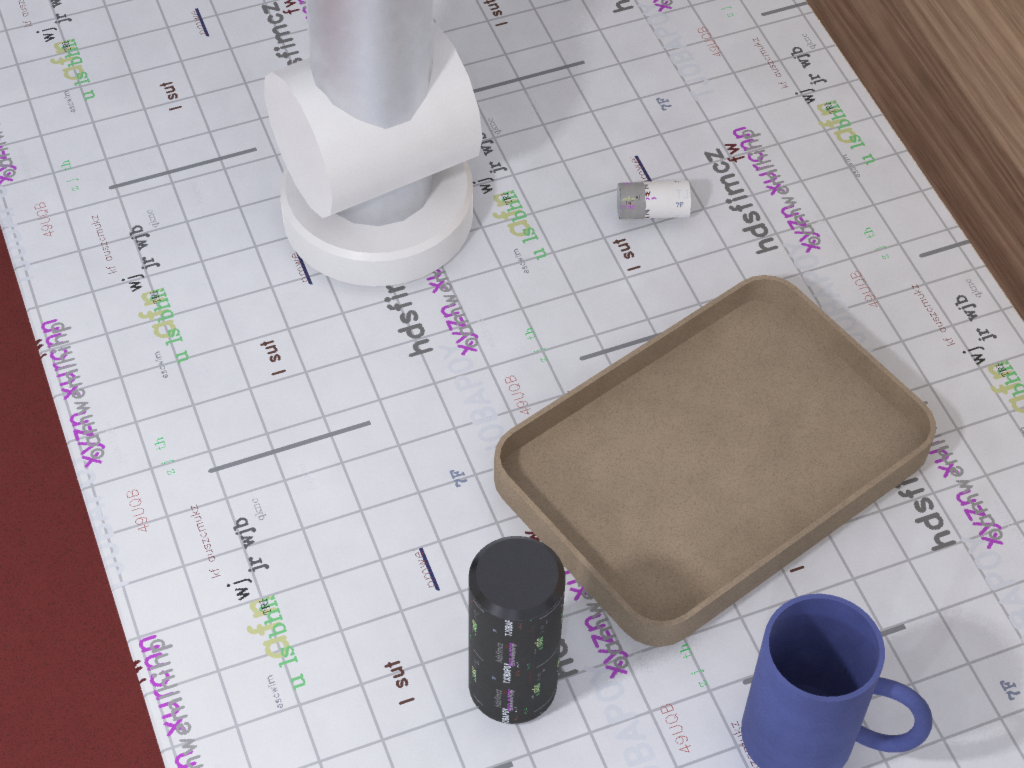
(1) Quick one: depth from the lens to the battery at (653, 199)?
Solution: about 136 cm
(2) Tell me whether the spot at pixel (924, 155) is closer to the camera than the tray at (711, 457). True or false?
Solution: false
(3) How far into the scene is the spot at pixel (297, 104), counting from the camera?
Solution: about 124 cm
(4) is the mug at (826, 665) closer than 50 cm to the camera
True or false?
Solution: false
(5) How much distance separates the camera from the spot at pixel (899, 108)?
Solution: about 173 cm
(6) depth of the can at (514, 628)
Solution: about 105 cm
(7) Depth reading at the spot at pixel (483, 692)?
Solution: about 112 cm
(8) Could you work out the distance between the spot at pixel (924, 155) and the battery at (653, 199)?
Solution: about 45 cm
